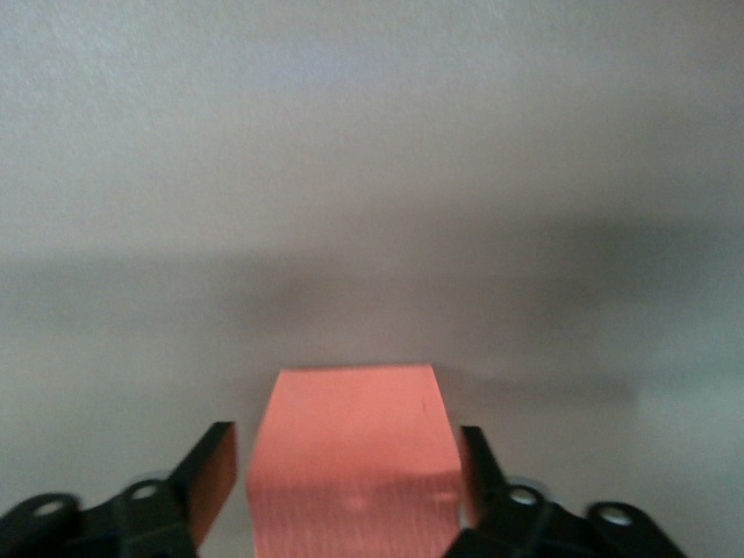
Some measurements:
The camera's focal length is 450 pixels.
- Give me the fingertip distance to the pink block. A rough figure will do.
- About 41mm.
